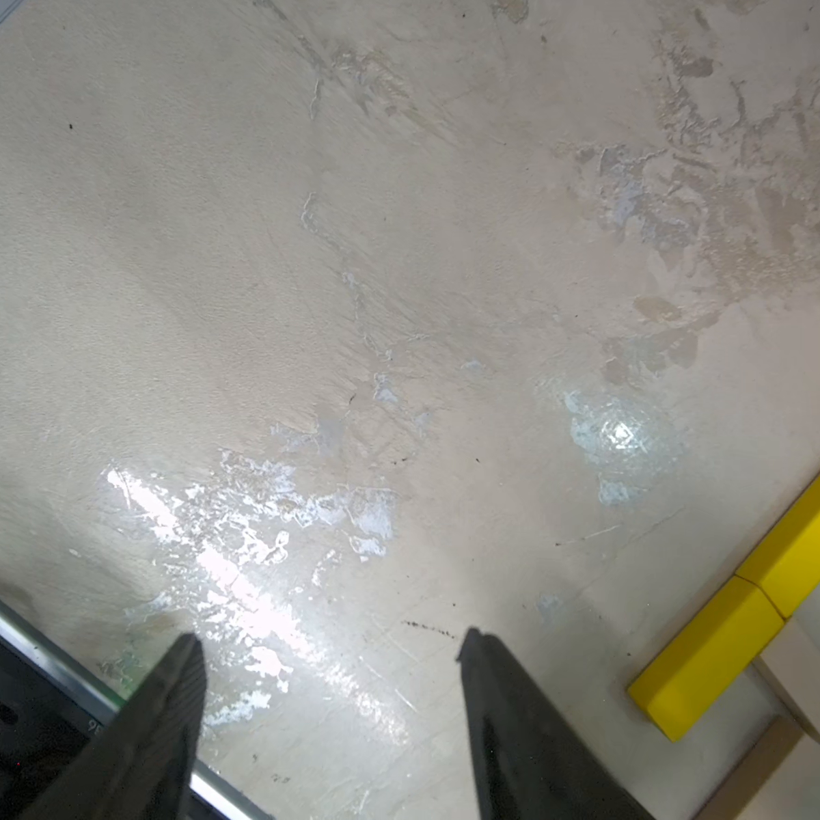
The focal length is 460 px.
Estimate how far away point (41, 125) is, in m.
0.202
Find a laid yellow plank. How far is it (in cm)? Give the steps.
Position in the image: (735, 624)
Edges: (650, 717), (763, 594)
Size in the image = sqrt((763 - 650)**2 + (717 - 594)**2) = 167 px
True size ~ 9.0 cm
Distance = focal length * true size / size in the image = 460 * 9.0 / 167 = 24.8 cm
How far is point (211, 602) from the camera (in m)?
0.226
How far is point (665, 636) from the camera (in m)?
0.265
